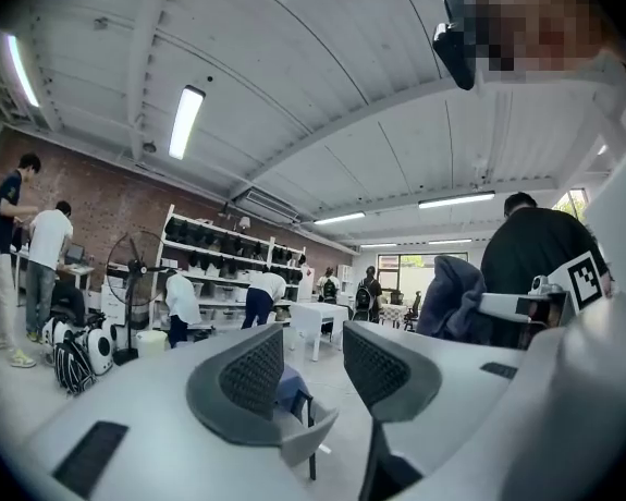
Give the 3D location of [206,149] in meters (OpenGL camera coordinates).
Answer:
(-1.645, 1.538, -2.024)

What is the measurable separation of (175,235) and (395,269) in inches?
220.71

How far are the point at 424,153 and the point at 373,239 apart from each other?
336.8 cm

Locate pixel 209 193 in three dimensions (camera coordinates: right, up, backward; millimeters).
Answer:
(-2071, 1133, -2875)

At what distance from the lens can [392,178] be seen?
2400 mm

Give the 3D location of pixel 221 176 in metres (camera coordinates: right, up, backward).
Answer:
(-1.778, 1.418, -2.790)

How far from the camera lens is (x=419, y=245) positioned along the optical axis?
4765 mm

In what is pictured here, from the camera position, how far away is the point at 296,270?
4041 mm

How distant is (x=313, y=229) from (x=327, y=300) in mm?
2331

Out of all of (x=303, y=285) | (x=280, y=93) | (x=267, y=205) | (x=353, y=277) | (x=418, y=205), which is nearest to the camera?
(x=280, y=93)

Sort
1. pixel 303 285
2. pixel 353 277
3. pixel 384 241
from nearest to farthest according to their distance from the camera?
pixel 303 285 → pixel 384 241 → pixel 353 277

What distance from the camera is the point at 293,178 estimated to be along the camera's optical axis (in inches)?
109.29

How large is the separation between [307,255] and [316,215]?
1.38 meters

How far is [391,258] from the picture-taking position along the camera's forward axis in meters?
5.08

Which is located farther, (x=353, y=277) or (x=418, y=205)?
(x=353, y=277)

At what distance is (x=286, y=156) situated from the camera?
2.00 metres

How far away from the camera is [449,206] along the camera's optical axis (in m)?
2.87

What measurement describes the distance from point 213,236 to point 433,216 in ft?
15.65

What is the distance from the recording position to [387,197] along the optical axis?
119.82 inches

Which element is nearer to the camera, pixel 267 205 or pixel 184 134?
pixel 184 134

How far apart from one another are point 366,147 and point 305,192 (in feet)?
5.30

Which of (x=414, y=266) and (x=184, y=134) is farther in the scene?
(x=414, y=266)

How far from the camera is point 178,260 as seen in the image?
94.49 inches
